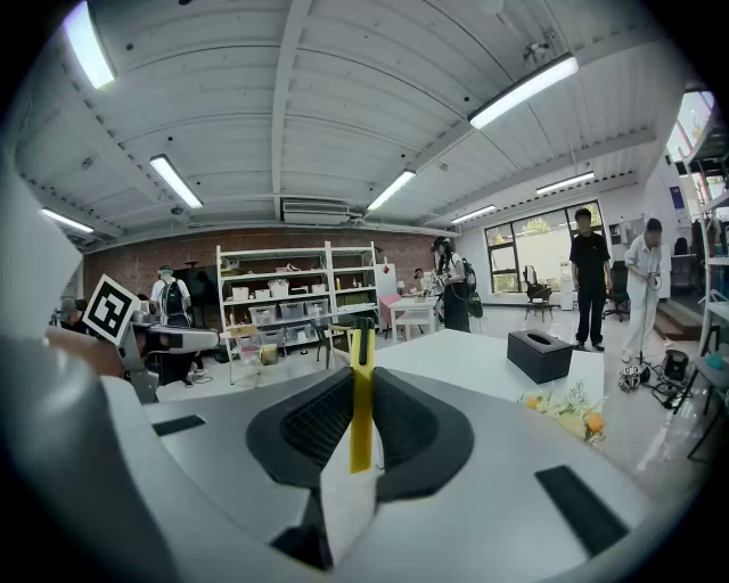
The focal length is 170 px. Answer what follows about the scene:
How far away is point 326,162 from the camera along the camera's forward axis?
6.880 ft

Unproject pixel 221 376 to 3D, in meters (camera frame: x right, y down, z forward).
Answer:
(-2.140, 1.273, 1.921)

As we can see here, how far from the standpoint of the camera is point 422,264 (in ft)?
16.584

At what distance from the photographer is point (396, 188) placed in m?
2.388

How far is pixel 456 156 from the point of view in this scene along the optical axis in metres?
2.056

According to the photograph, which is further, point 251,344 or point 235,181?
point 251,344

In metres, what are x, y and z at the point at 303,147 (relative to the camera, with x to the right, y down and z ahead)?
(-0.801, -1.792, 1.727)

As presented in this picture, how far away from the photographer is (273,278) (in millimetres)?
3104

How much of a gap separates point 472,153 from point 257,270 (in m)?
4.351

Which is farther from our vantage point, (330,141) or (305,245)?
(305,245)

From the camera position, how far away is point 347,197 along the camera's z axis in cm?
300.0

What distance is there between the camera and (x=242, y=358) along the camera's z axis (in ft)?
7.540

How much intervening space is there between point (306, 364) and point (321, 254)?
224.8cm

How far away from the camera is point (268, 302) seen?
302.7 cm

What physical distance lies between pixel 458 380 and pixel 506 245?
19.480ft

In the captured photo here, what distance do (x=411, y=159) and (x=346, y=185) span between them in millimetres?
1199

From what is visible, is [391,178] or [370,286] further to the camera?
[370,286]

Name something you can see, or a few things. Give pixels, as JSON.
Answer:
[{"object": "yellow utility knife", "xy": [360, 401]}]
